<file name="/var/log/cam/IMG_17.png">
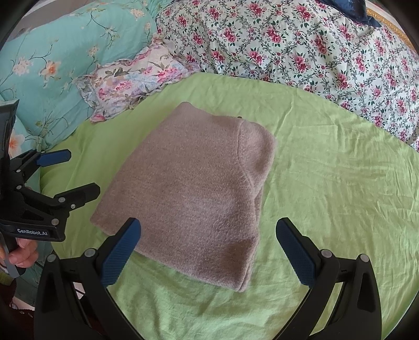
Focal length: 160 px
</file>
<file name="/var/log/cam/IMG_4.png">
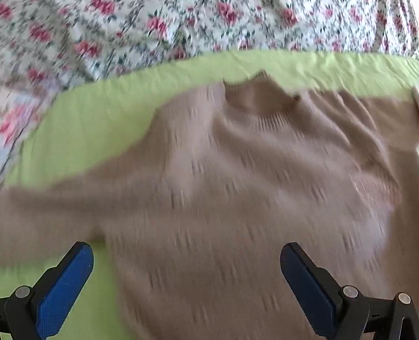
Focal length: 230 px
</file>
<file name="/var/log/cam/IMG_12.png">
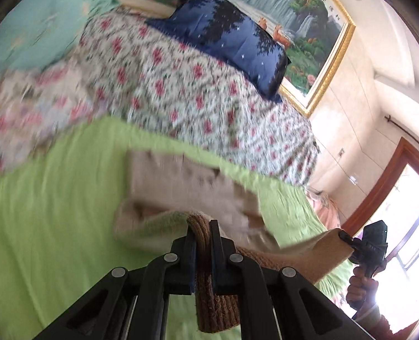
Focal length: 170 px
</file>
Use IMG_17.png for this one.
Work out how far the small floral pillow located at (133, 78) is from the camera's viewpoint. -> About 462 mm from the camera.
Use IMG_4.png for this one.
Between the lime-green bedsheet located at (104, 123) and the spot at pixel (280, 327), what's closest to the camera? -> The spot at pixel (280, 327) sits closer.
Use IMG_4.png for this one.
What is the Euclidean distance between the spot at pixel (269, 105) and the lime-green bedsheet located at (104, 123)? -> It's about 267 mm.
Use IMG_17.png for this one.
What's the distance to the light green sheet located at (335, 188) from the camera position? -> The depth is 233 mm.
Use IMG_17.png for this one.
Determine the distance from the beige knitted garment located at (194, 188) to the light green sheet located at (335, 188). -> My estimate is 259 mm.
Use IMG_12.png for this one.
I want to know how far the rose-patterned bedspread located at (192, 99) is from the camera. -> Estimated at 557 mm.
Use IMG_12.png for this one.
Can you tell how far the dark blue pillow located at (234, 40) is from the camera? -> Approximately 504 mm.
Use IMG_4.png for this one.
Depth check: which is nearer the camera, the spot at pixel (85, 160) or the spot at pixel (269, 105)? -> The spot at pixel (85, 160) is nearer.
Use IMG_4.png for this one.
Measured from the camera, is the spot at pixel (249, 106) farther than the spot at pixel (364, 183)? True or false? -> True.
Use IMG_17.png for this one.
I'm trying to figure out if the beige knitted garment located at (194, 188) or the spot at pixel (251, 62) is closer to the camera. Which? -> Closer: the beige knitted garment located at (194, 188)
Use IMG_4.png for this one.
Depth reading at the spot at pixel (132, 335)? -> Somewhere near 165 mm.
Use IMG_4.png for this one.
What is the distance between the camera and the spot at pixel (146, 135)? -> I'd say 305 mm.
